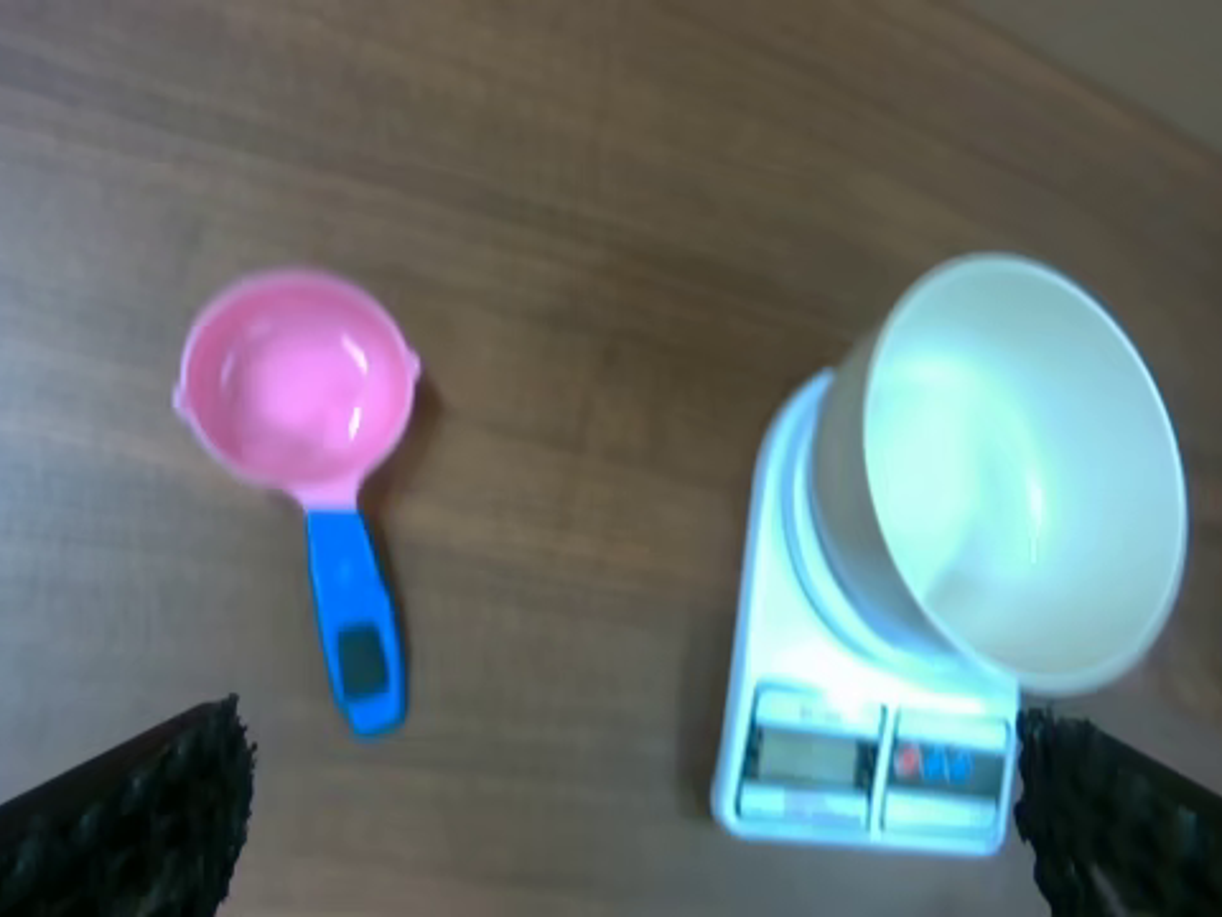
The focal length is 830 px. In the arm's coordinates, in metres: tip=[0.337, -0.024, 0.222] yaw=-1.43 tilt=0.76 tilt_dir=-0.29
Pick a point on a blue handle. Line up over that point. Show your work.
Blue handle: at (352, 612)
Spot straight below the gripper: (410, 677)
Offset right in the image ≈ -0.023 m
Offset up in the image ≈ 0.022 m
Image right, in the arm's axes = (cos(yaw), sin(yaw)) = (cos(-1.43), sin(-1.43)) = (0.140, -0.990)
Image up, in the arm's axes = (-sin(yaw), cos(yaw)) = (0.990, 0.140)
Move = offset right × image right + offset up × image up = -0.023 × (0.140, -0.990) + 0.022 × (0.990, 0.140) = (0.019, 0.026) m
Target = tip + move = (0.337, -0.024) + (0.019, 0.026) = (0.356, 0.002) m
Distance to move = √(0.019² + 0.026²) = 0.032 m
Lined up before the move (within 0.02 m)? 0.032 ≥ 0.02, so no
